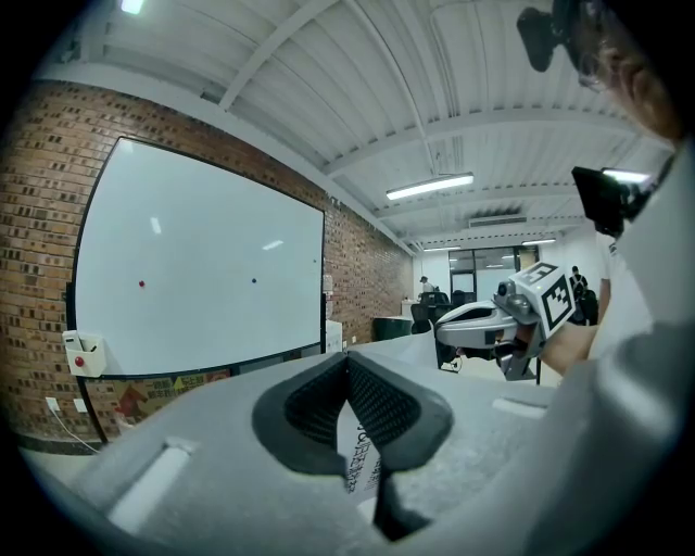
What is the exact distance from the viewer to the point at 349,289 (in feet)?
7.84

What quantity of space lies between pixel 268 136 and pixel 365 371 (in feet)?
6.84

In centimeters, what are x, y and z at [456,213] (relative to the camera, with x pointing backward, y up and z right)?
(-328.7, 144.9, 255.9)

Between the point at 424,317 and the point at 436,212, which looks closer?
the point at 424,317

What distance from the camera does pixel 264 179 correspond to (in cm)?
129.3

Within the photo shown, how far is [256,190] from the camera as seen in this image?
0.71 metres

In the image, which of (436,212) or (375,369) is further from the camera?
(436,212)

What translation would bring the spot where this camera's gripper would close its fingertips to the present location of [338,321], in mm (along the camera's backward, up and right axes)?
(-2036, -575, -126)

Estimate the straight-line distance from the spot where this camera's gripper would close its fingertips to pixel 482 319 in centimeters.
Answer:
18.7

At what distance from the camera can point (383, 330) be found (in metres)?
2.94

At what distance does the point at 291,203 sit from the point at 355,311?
1.96 m

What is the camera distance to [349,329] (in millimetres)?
2349

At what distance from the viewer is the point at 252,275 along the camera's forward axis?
687 mm

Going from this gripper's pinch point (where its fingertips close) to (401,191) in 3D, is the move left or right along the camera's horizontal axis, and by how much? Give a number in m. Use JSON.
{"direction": "right", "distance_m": 0.734}

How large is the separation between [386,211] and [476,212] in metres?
2.16

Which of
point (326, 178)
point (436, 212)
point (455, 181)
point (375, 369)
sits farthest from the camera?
point (436, 212)

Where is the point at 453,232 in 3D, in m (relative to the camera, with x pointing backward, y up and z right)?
(-3.794, 1.112, 2.785)

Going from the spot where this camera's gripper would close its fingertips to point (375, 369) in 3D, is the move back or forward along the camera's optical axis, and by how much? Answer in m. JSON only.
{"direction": "back", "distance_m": 0.029}

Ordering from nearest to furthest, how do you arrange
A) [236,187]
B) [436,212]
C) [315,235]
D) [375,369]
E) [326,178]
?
1. [375,369]
2. [236,187]
3. [315,235]
4. [326,178]
5. [436,212]

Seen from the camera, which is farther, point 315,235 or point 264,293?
point 315,235

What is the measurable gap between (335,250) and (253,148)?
148.2 centimetres

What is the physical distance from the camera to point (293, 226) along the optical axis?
885mm

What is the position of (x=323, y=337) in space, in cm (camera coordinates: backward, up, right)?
(-101.3, -40.0, -15.5)

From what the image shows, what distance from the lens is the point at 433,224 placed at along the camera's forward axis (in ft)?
12.98

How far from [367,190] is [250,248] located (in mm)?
2645

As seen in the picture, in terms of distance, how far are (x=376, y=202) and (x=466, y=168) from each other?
1.77 meters

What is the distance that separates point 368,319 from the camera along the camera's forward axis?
2.86 m
